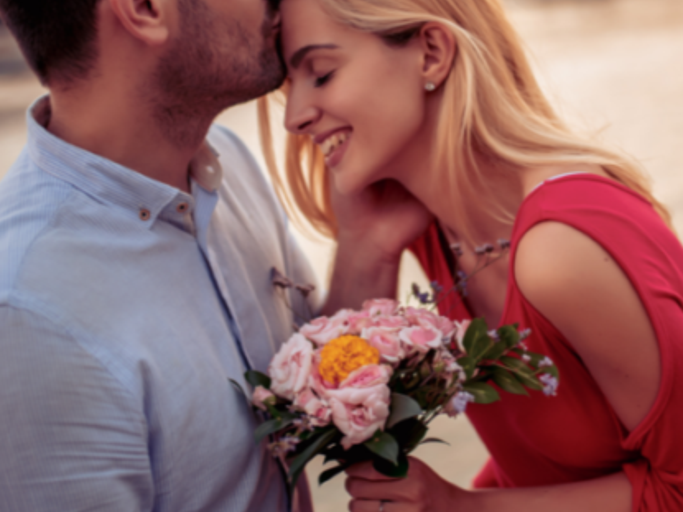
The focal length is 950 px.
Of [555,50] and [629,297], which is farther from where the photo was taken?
[555,50]

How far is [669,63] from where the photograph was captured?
22.9 m

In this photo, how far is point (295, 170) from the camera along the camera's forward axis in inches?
113

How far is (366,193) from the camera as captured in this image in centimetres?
273

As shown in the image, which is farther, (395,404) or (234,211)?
(234,211)

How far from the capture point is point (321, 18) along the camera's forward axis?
2382mm

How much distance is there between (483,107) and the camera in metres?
2.39

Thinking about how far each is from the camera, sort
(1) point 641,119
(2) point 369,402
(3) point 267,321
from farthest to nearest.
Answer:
(1) point 641,119, (3) point 267,321, (2) point 369,402

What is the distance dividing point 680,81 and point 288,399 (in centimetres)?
1997

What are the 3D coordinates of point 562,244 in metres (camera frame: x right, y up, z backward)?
(0.46, 0.02, -1.95)

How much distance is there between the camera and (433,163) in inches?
97.0

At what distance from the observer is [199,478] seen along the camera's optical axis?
1934mm

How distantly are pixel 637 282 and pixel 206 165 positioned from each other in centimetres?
106

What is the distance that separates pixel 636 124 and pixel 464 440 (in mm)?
10972

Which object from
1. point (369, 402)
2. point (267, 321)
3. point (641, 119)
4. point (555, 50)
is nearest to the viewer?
point (369, 402)

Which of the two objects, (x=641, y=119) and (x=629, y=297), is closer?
(x=629, y=297)

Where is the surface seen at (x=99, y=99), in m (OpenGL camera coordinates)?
(-0.53, 0.35, -2.12)

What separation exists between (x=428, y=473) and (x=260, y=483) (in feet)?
1.18

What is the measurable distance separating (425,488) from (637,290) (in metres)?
0.60

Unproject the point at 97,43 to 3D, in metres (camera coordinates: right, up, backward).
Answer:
(-0.53, 0.46, -2.08)

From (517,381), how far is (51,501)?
92 centimetres

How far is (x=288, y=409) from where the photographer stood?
1915 mm

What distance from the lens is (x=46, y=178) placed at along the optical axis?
1.99 meters
